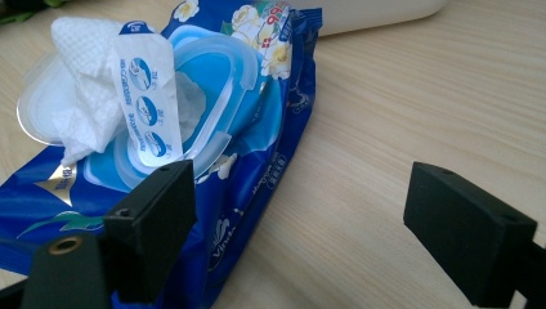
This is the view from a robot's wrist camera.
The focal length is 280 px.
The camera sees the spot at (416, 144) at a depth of 17.5 cm.
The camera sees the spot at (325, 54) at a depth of 23.4 cm.
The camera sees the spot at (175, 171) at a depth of 8.3 cm.
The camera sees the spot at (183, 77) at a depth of 15.0 cm.
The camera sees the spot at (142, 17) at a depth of 31.3 cm.
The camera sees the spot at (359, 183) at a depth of 16.5 cm.
